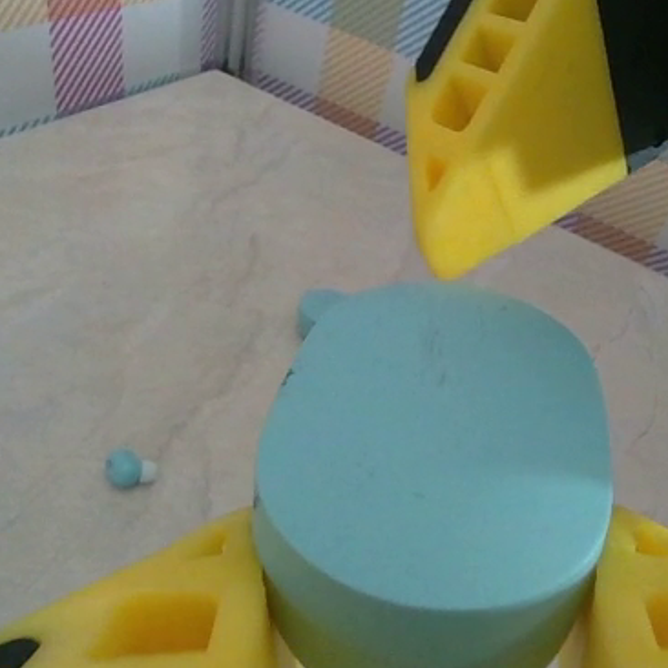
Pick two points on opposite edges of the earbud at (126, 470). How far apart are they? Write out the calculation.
True span ≈ 2.6 cm
Opposite edges: (106, 459), (149, 483)
Apparent span = √((149 − 106)² + (483 − 459)²) = 49 px
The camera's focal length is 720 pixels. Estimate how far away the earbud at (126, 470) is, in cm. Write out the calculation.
Depth = focal length × true span / apparent span = 720 × 2.6 / 49 = 38.2 cm
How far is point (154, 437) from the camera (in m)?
0.413
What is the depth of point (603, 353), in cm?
58.1
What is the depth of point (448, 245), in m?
0.135
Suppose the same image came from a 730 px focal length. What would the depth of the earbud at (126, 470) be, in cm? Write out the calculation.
Depth = focal length × true span / apparent span = 730 × 2.6 / 49 = 38.7 cm
